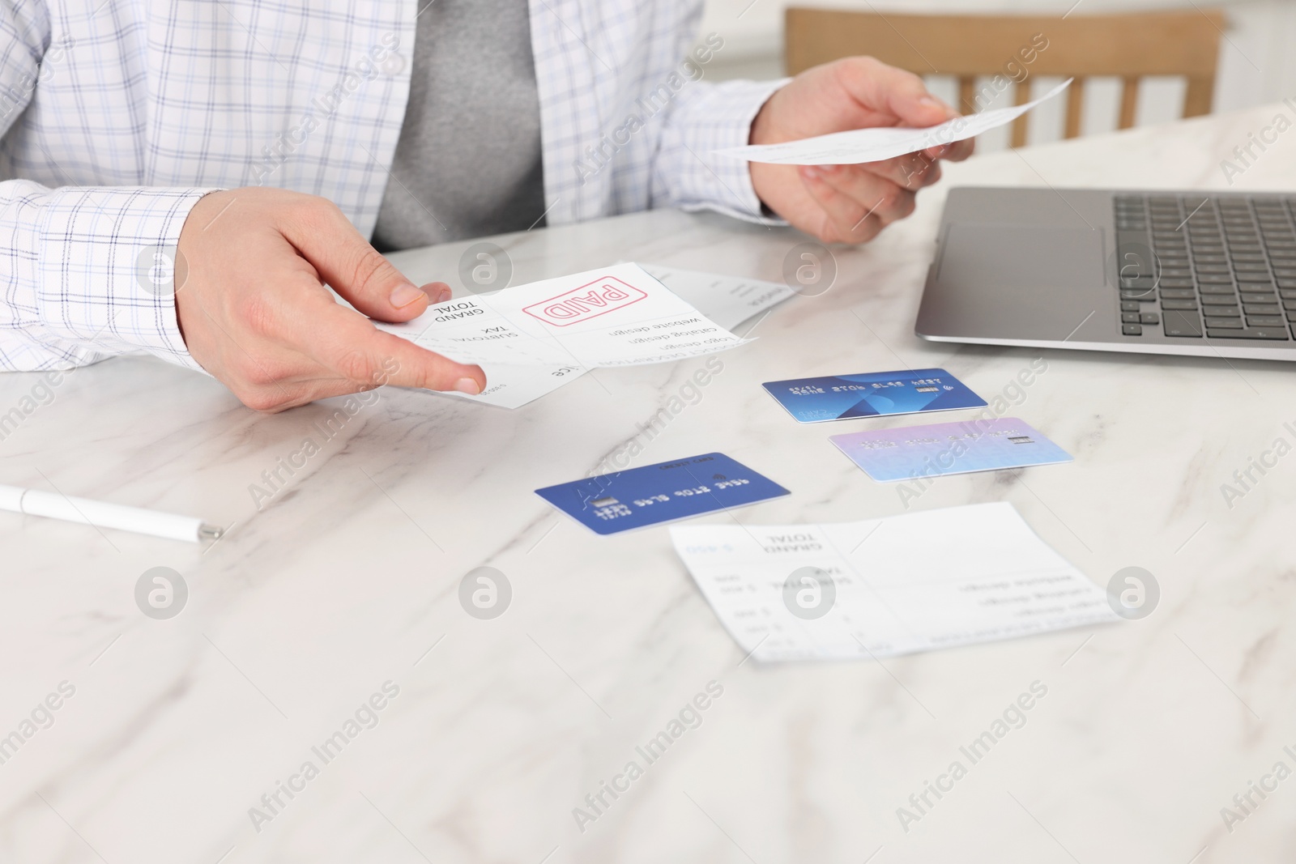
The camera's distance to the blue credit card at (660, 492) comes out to 52 centimetres.
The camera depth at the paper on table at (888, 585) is 46 centimetres.
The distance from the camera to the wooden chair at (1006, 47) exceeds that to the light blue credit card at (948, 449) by 60 centimetres.
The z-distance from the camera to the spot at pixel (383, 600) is 46 centimetres.
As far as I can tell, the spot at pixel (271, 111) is 73 centimetres from the camera.
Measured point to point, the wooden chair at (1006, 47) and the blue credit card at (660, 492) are 76 centimetres apart.
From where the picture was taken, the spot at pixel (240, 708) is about 42 centimetres away.
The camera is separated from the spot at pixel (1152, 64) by 113 centimetres.
